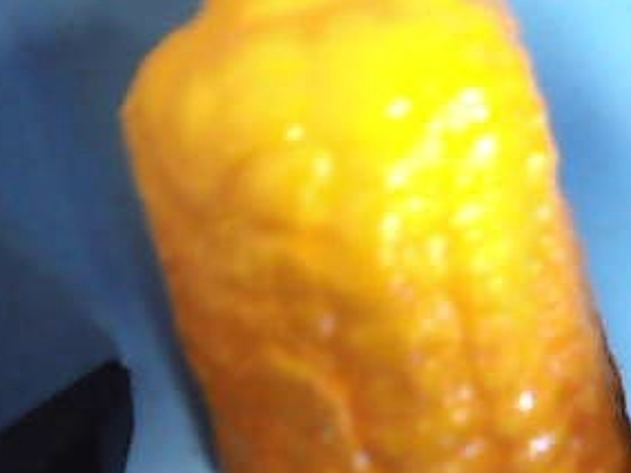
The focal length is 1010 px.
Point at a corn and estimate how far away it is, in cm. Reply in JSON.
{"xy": [340, 134], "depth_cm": 9.3}
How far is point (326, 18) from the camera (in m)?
0.098
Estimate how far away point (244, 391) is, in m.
0.101
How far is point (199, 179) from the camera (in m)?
0.096
